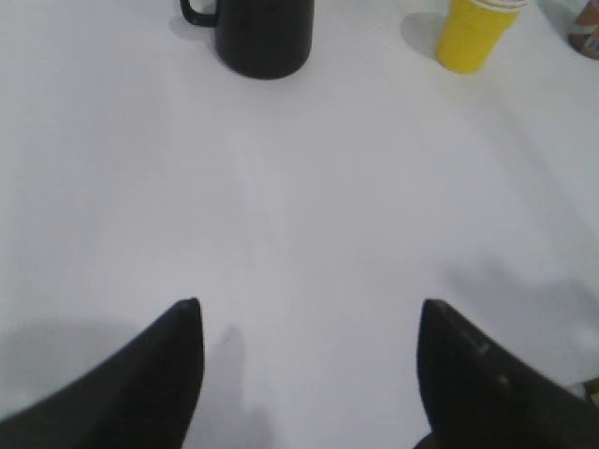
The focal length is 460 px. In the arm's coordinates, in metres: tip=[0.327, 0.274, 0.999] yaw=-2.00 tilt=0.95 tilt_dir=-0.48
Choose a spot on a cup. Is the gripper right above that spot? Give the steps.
Cup: at (263, 35)
Where the gripper would land: (280, 430)
Gap right in the image ≈ -0.026 m
Gap up in the image ≈ 0.293 m
Image right, in the arm's axes = (cos(yaw), sin(yaw)) = (cos(-2.00), sin(-2.00)) = (-0.416, -0.909)
Image up, in the arm's axes = (-sin(yaw), cos(yaw)) = (0.909, -0.416)
Move = gap right × image right + gap up × image up = -0.026 × (-0.416, -0.909) + 0.293 × (0.909, -0.416) = (0.277, -0.098) m
Goal = tip + move = (0.327, 0.274) + (0.277, -0.098) = (0.604, 0.176) m
Length of the move = √(0.277² + (-0.098)²) = 0.294 m
Lined up (within 0.02 m)? 0.294 ≥ 0.02, so no
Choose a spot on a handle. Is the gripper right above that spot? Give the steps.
Handle: at (200, 19)
Where the gripper would land: (280, 430)
Gap right in the image ≈ -0.083 m
Gap up in the image ≈ 0.327 m
Image right, in the arm's axes = (cos(yaw), sin(yaw)) = (cos(-2.00), sin(-2.00)) = (-0.416, -0.909)
Image up, in the arm's axes = (-sin(yaw), cos(yaw)) = (0.909, -0.416)
Move = gap right × image right + gap up × image up = -0.083 × (-0.416, -0.909) + 0.327 × (0.909, -0.416) = (0.332, -0.061) m
Goal = tip + move = (0.327, 0.274) + (0.332, -0.061) = (0.659, 0.213) m
Length of the move = √(0.332² + (-0.061)²) = 0.338 m
Lined up (within 0.02 m)? 0.338 ≥ 0.02, so no
